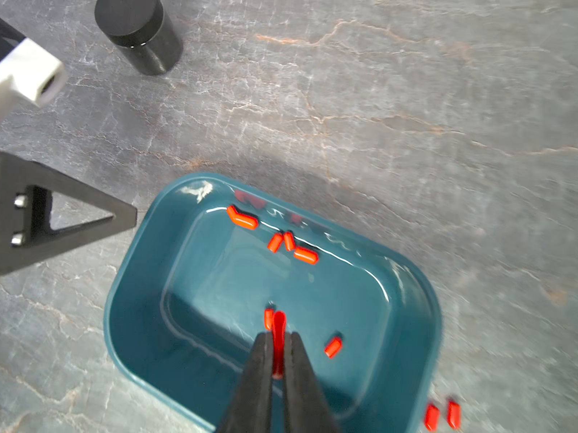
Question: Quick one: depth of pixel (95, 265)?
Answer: ~10.2 inches

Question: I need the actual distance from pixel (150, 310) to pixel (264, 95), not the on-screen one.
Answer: ~9.8 inches

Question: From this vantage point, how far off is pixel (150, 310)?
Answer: ~9.2 inches

